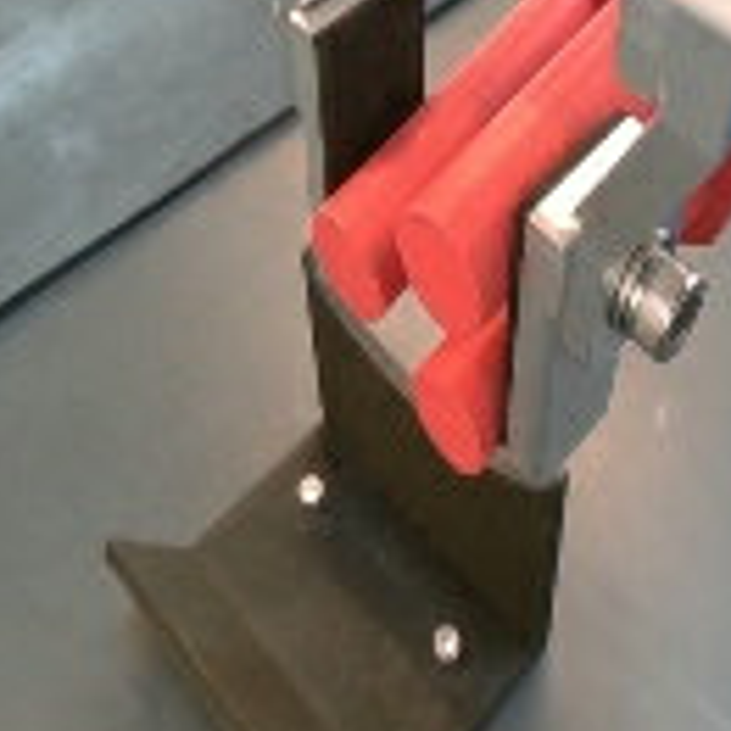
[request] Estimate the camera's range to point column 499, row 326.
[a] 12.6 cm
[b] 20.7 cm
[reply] [a] 12.6 cm
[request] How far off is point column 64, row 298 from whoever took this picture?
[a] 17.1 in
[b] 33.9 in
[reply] [a] 17.1 in
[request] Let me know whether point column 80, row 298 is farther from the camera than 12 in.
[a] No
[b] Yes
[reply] [b] Yes
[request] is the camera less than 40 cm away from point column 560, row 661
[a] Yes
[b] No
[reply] [a] Yes
